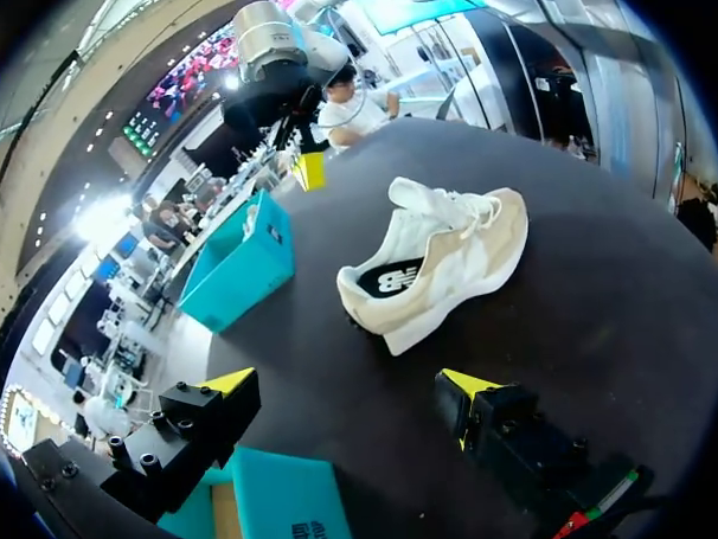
Order pixel 284,483 and pixel 518,269 by distance to the camera: which is closest?
Pixel 284,483
What's the camera depth reading for pixel 416,96 in inches?
Approx. 153.0 inches
In this picture, how far from the camera is pixel 390,457 in inches?
Approx. 8.6 inches
Which has the larger distance to the camera, pixel 455,309 or pixel 200,120?
Pixel 200,120
How far back from the lens is pixel 482,96 in inches?
Approx. 57.9 inches
how far between pixel 200,120 and pixel 416,96
Give it in inches.
Approx. 204.1 inches
